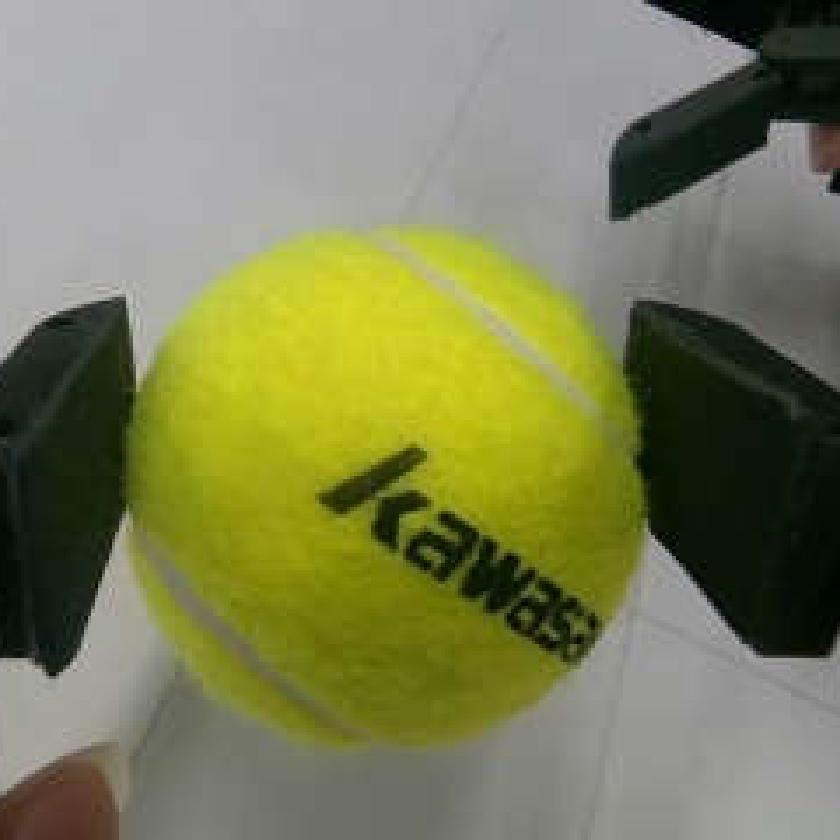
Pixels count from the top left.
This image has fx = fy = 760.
[request] Measured side to side, is the tennis ball larger than 30 mm?
1: No 2: Yes
[reply] 2: Yes
[request] Guess how far the tennis ball is from the lens.
1: 241 mm 2: 44 mm 3: 137 mm 4: 77 mm
[reply] 4: 77 mm
